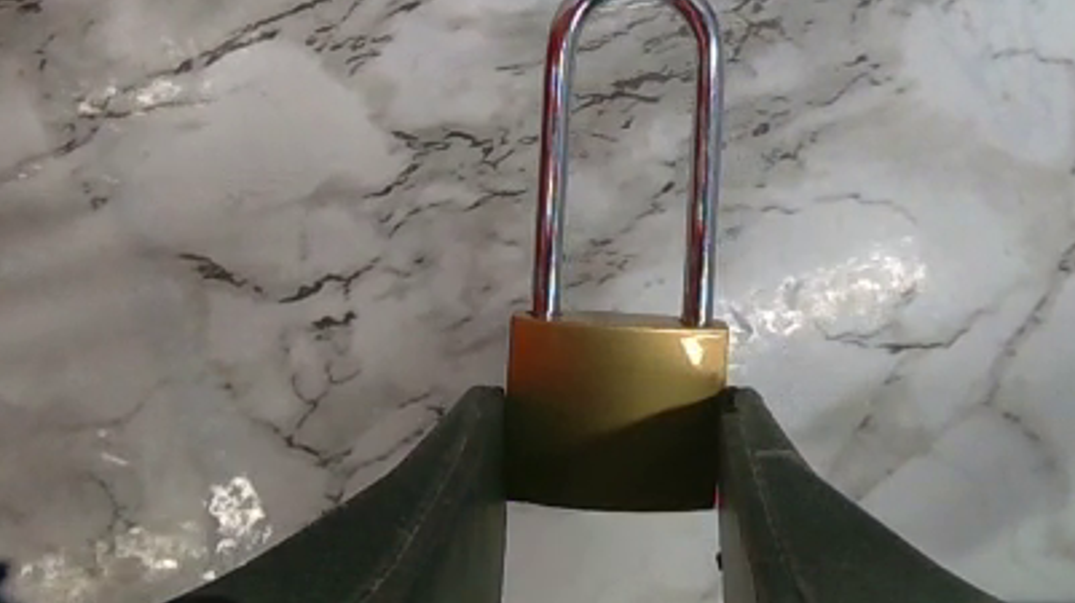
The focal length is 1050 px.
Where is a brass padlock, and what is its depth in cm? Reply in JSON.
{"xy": [615, 395], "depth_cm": 14.1}
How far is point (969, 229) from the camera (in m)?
0.20
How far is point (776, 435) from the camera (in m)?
0.12
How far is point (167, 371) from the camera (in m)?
0.17
